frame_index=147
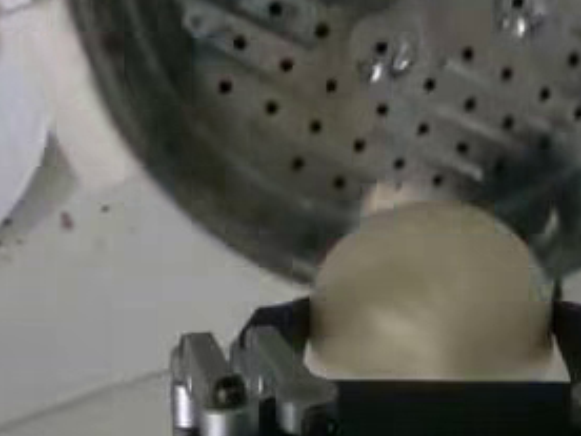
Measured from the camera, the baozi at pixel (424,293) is 8.6 inches away.
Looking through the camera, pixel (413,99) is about 13.8 inches away.
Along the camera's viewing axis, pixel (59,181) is 20.7 inches out.
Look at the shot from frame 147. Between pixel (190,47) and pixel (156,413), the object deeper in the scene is pixel (156,413).
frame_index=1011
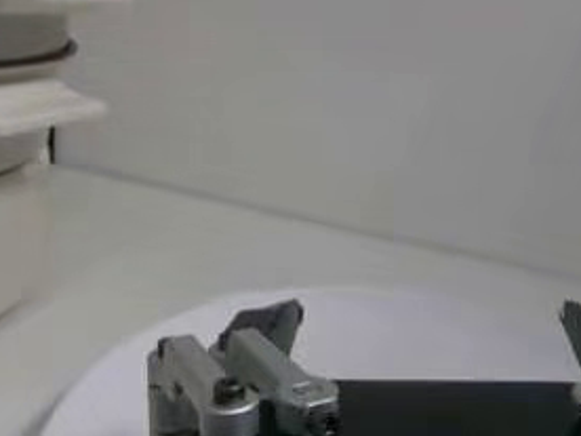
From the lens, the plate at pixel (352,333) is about 16.7 inches away.
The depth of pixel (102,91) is 25.7 inches.
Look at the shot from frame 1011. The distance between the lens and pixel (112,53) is 25.2 inches.
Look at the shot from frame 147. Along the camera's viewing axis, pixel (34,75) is 11.3 inches out.
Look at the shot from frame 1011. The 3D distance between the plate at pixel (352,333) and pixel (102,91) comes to 14.2 inches.
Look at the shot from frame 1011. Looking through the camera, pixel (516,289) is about 21.2 inches away.
